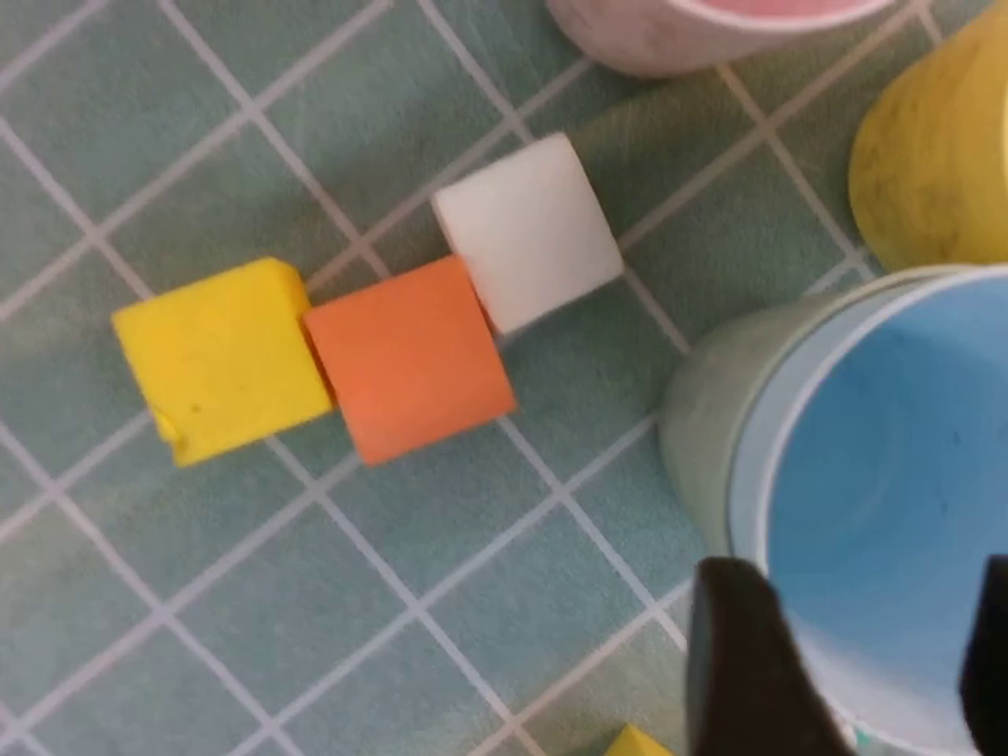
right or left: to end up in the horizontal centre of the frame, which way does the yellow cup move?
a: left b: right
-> a
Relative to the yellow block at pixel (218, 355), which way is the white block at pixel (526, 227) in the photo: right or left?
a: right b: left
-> a
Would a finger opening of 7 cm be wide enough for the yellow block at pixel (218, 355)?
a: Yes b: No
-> a
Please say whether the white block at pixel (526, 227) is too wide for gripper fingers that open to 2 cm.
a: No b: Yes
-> b
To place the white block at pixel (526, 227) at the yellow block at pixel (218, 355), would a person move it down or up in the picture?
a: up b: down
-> b
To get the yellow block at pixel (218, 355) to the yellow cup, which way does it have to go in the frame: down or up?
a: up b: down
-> a
